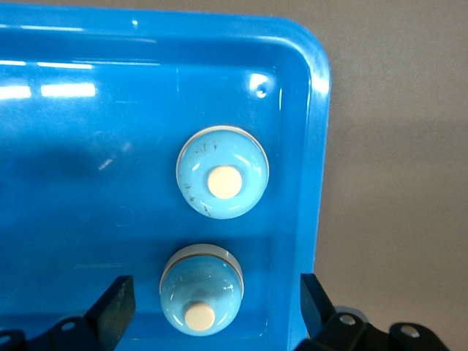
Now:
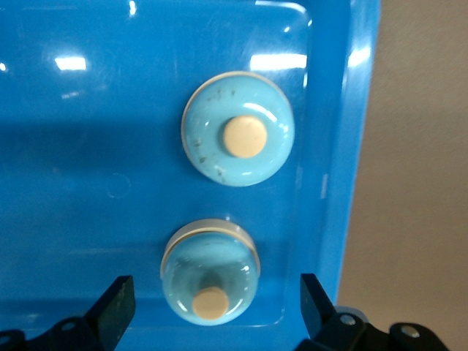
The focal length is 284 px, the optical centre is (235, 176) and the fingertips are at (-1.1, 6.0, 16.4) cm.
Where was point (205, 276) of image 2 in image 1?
[196, 293]
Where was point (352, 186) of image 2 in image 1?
[317, 212]
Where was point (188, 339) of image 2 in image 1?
[182, 349]
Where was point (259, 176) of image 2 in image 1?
[238, 211]
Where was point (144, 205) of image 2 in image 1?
[146, 232]
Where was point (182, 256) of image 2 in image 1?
[177, 276]
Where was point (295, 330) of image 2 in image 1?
[276, 342]
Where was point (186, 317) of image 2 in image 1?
[180, 328]
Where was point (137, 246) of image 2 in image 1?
[140, 266]
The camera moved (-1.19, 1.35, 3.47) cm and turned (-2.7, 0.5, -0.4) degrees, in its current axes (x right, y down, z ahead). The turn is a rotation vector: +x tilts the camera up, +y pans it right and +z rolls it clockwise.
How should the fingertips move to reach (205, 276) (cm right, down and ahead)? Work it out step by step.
In image 1: (196, 293)
Lens distortion: small
Corrected for the turn = (196, 293) rotated by (2.7, -0.5, 0.4) degrees = (193, 277)
Disparity in x = 193 - 205 = -12 px
Pixels from centre = 193 - 235 = -42 px
Depth = (focal length * move right - pixels from centre * move ahead) / disparity = (284 * (-1.19) - (-42) * 3.47) / (-12) = (-337.96 - (-145.74)) / (-12) = -192.22 / (-12) = 16.0 cm
Right of the camera = (x - centre x) * depth / focal length = (205 - 235) * 16.0 / 284 = -1.7 cm
Down from the camera = (y - centre y) * depth / focal length = (276 - 176) * 16.0 / 284 = 5.6 cm
Offset = (right, down, depth) - fingertips = (-1.7, 5.6, 16.0) - (-1.1, 6.0, 16.4) = (-0.6, -0.4, -0.4) cm
Would closing now pinch that exact spot? yes
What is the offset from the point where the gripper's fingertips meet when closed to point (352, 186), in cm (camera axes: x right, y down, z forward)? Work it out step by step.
In image 1: (317, 212)
Lens distortion: small
Corrected for the turn = (317, 212) rotated by (2.7, -0.5, 0.4) degrees = (314, 199)
Disparity in x = 314 - 352 = -38 px
Pixels from centre = 314 - 235 = 79 px
Depth = (focal length * move right - pixels from centre * move ahead) / disparity = (284 * (-1.19) - 79 * 3.47) / (-38) = (-337.96 - 274.13) / (-38) = -612.09 / (-38) = 16.1 cm
Right of the camera = (x - centre x) * depth / focal length = (352 - 235) * 16.1 / 284 = 6.6 cm
Down from the camera = (y - centre y) * depth / focal length = (186 - 176) * 16.1 / 284 = 0.6 cm
Offset = (right, down, depth) - fingertips = (6.6, 0.6, 16.1) - (-1.1, 6.0, 16.4) = (7.7, -5.4, -0.3) cm
Would closing now pinch that exact spot? no
